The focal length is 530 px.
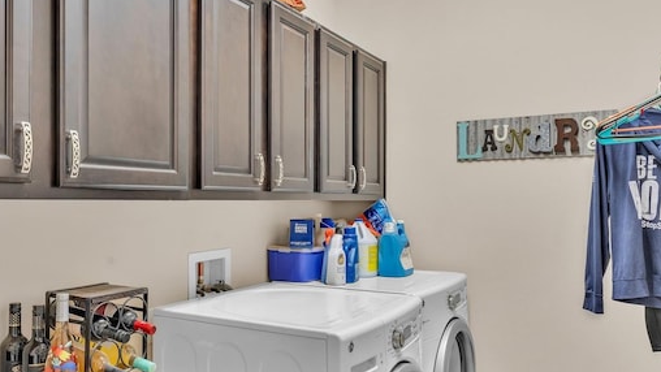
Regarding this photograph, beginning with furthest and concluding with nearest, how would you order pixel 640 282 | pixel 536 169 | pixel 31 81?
pixel 536 169
pixel 640 282
pixel 31 81

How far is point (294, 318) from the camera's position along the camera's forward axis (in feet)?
5.39

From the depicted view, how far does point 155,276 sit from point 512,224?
178 centimetres

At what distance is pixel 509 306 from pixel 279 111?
62.9 inches

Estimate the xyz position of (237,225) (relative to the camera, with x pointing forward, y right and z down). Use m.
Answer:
(2.26, -0.40, 0.17)

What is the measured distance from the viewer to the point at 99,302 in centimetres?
131

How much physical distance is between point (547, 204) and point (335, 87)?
3.93ft

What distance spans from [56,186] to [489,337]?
2.30 m

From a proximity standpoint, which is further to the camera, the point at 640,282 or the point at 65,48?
the point at 640,282

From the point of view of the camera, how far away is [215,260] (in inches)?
83.4

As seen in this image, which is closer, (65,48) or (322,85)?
(65,48)

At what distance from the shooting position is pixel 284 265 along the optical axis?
237 cm

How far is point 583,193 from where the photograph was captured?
2586 mm

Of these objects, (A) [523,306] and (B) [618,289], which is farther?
(A) [523,306]

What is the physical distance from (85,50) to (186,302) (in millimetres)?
967

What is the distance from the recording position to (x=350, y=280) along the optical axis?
2363 mm

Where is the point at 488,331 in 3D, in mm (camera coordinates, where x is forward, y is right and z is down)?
(2750, 808, 746)

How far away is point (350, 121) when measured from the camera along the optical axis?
8.30ft

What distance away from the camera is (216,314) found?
1.65 meters

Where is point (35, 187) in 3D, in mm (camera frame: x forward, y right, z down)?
(1054, -604, 4)

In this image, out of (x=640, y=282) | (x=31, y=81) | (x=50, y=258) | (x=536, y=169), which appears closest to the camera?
(x=31, y=81)

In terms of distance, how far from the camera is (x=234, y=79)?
1718 mm

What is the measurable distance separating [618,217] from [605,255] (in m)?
0.19
